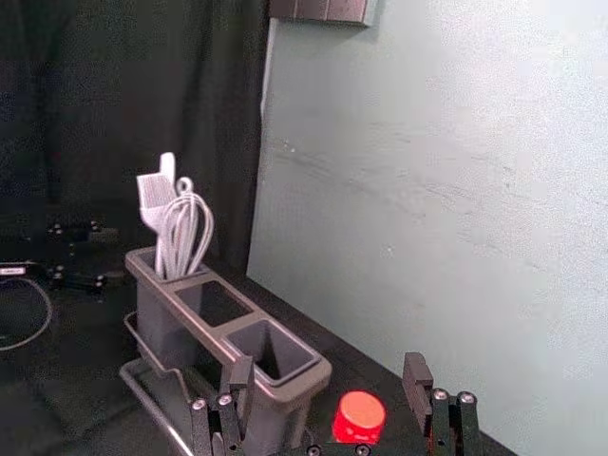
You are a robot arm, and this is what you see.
Question: How far away from the viewer does point (x=550, y=376) sit? (in metres) Tell me briefly.
Answer: Roughly 0.669 m.

Question: Which sits in front relative to the camera, point (x=44, y=80) or the red cap at pixel (x=359, y=411)? Answer in a sentence.
Answer: The nearer one is the red cap at pixel (x=359, y=411).

Question: Distance of the red cap at pixel (x=359, y=411) relative to point (x=185, y=406)? (in metres) Tell me briefly.
Answer: Approximately 0.245 m.

Question: depth of point (x=253, y=291)
(in metres) Tell me briefly.
Answer: Looks like 0.646 m.

Question: Looking at this photo, what's the depth of point (x=185, y=406)? (in metres) Answer in a sentence.
Answer: The depth is 0.401 m.

